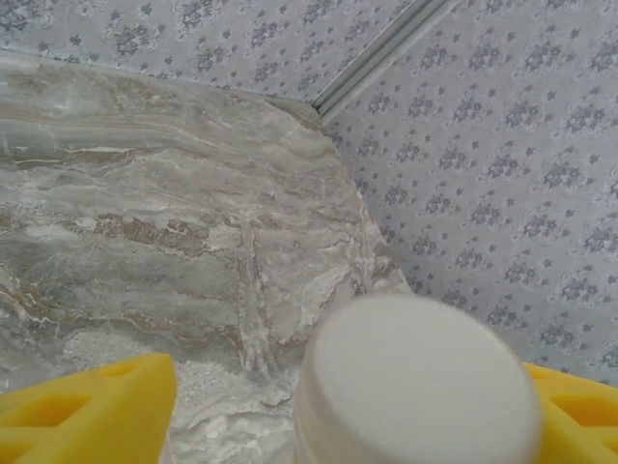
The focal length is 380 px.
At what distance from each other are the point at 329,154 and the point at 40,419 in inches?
26.93

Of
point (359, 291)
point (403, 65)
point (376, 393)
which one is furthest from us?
point (403, 65)

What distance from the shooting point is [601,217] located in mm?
565

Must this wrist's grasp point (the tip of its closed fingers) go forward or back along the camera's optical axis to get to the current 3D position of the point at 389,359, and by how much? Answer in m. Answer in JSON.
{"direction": "back", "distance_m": 0.027}

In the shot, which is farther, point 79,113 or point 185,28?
point 185,28

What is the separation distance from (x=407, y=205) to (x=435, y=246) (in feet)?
0.318

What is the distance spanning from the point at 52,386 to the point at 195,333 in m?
0.320

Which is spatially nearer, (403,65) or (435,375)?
(435,375)

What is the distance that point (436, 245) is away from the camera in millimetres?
727

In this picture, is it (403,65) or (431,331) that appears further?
(403,65)

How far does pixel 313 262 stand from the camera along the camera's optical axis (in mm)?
546

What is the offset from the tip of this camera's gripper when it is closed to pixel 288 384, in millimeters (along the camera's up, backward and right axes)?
(-134, -330, -30)

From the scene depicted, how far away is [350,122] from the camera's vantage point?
0.797 meters

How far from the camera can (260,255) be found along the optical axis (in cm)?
48.3

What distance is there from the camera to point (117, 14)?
0.418 m

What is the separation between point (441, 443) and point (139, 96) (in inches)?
20.30

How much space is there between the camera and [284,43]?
0.590m

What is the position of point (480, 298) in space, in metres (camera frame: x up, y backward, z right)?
(-0.120, -0.693, 0.306)

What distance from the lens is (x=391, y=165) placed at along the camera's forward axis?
75.8 centimetres

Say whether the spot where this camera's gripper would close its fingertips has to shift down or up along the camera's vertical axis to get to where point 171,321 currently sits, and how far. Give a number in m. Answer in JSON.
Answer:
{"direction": "down", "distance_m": 0.051}

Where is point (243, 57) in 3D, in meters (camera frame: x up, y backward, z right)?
(0.268, -0.577, -0.107)

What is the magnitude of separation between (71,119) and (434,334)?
44.4 cm

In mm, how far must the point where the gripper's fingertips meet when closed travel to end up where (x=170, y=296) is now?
320

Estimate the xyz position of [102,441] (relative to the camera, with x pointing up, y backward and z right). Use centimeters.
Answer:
(-3.6, -6.5, -3.7)

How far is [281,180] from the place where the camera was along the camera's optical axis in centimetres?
58.4

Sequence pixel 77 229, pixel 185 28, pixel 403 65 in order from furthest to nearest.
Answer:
pixel 403 65, pixel 185 28, pixel 77 229

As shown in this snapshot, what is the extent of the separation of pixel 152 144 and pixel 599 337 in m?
0.711
